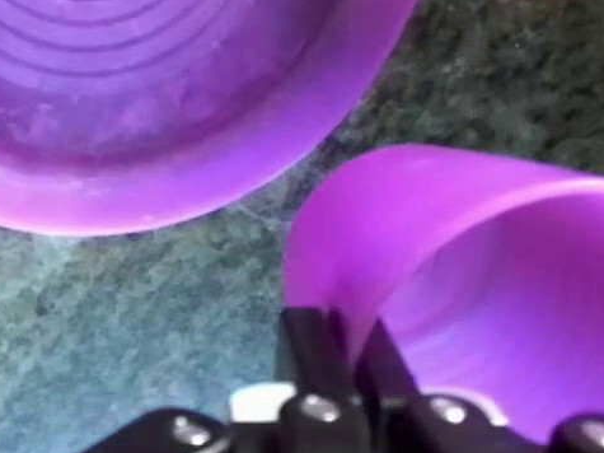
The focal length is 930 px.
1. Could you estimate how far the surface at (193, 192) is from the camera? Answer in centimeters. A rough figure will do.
roughly 26 centimeters
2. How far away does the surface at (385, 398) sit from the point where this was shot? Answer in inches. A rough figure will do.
roughly 5 inches
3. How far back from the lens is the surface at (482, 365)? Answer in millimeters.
roughly 225 millimeters
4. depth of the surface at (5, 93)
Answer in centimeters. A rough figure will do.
roughly 26 centimeters
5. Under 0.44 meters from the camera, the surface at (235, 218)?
yes
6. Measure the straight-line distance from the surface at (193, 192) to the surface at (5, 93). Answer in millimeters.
roughly 61 millimeters
